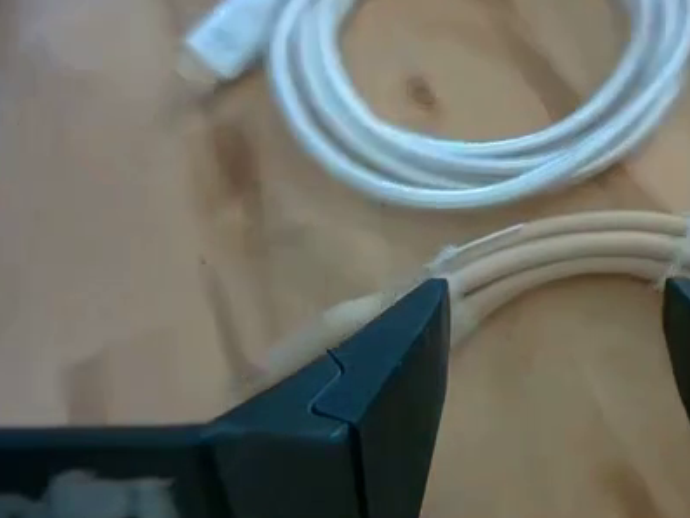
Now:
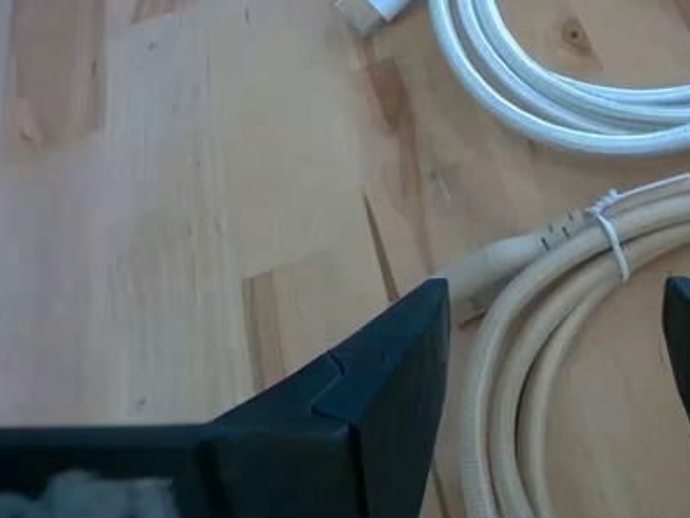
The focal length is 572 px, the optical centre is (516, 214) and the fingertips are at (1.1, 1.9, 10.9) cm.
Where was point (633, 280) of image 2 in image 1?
[480, 330]
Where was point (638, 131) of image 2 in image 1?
[479, 184]
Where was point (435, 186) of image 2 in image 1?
[280, 251]
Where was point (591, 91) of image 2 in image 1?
[434, 148]
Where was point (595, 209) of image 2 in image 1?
[435, 264]
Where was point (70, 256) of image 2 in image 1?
out of view
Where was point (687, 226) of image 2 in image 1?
[524, 274]
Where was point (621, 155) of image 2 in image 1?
[463, 209]
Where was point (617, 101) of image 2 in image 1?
[460, 156]
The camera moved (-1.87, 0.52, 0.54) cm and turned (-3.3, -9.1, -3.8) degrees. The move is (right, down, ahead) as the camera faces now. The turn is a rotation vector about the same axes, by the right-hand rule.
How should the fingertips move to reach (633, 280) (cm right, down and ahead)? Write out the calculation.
Same point in image 1: (480, 330)
Lens distortion: small
Corrected for the turn = (480, 330) rotated by (3.3, 9.1, 3.8) degrees = (564, 297)
Disparity in x = 564 - 633 = -69 px
Pixels from centre = 564 - 516 = 48 px
Depth = (focal length * move right - pixels from centre * move ahead) / disparity = (572 * (-1.87) - 48 * 0.54) / (-69) = (-1069.64 - 25.92) / (-69) = -1095.56 / (-69) = 15.9 cm
Right of the camera = (x - centre x) * depth / focal length = (633 - 516) * 15.9 / 572 = 3.3 cm
Down from the camera = (y - centre y) * depth / focal length = (280 - 214) * 15.9 / 572 = 1.8 cm
From the fingertips = (right, down, depth) - fingertips = (3.3, 1.8, 15.9) - (1.1, 1.9, 10.9) = (2.2, -0.1, 5.0) cm
If I closed now, would that point be between the fingertips? no
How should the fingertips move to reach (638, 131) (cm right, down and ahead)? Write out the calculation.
Same point in image 1: (479, 184)
Lens distortion: small
Corrected for the turn = (479, 184) rotated by (3.3, 9.1, 3.8) degrees = (573, 151)
Disparity in x = 573 - 638 = -65 px
Pixels from centre = 573 - 516 = 57 px
Depth = (focal length * move right - pixels from centre * move ahead) / disparity = (572 * (-1.87) - 57 * 0.54) / (-65) = (-1069.64 - 30.78) / (-65) = -1100.42 / (-65) = 16.9 cm
Right of the camera = (x - centre x) * depth / focal length = (638 - 516) * 16.9 / 572 = 3.6 cm
Down from the camera = (y - centre y) * depth / focal length = (131 - 214) * 16.9 / 572 = -2.5 cm
From the fingertips = (right, down, depth) - fingertips = (3.6, -2.5, 16.9) - (1.1, 1.9, 10.9) = (2.5, -4.4, 6.0) cm
If I closed now, would that point be between the fingertips? no
